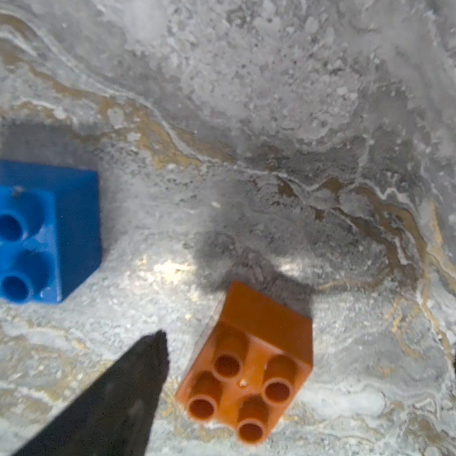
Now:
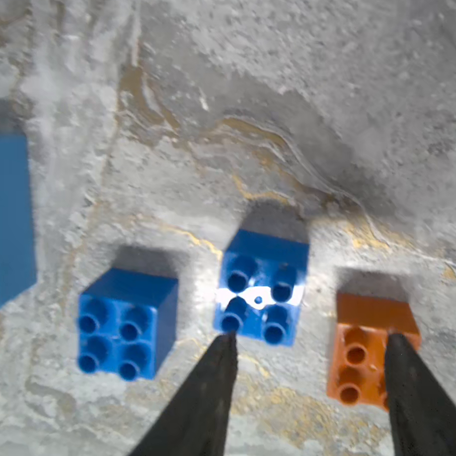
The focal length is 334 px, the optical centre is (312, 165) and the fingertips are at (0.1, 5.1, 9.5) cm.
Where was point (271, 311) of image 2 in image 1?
[19, 259]
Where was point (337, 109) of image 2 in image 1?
out of view
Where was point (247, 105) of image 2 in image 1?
out of view
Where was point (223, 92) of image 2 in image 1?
out of view
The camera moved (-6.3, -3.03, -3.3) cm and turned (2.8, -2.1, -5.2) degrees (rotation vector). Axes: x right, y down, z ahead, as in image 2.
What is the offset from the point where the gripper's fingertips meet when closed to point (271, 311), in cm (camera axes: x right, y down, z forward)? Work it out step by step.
Same point in image 1: (19, 259)
Lens distortion: small
With the camera's turn undone = (19, 259) rotated by (-2.8, 2.1, 5.2) degrees = (29, 248)
Parallax in x = 29 - 271 = -242 px
Pixels from centre = 29 - 312 = -283 px
Depth = (focal length × move right - pixels from centre × move ahead) / parallax = (334 × (-6.3) - (-283) × (-3.3)) / (-242) = (-2104.2 - 933.9) / (-242) = -3038.1 / (-242) = 12.6 cm
Right of the camera ≈ -1.5 cm
Down from the camera ≈ 5.1 cm
From the fingertips = (right, down, depth) - fingertips = (-1.5, 5.1, 12.6) - (0.1, 5.1, 9.5) = (-1.6, 0.0, 3.1) cm
Would closing now pinch that exact spot? no
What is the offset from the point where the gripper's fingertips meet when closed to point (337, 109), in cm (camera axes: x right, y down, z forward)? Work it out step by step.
Same point in image 1: out of view, so can't triangulate
Depth by eye ≈ 13.0 cm
Right of the camera ≈ 1.0 cm
Down from the camera ≈ -2.0 cm
From the fingertips = (right, down, depth) - fingertips = (1.0, -2.0, 13.0) - (0.1, 5.1, 9.5) = (0.9, -7.1, 3.5) cm
Would closing now pinch that exact spot? no
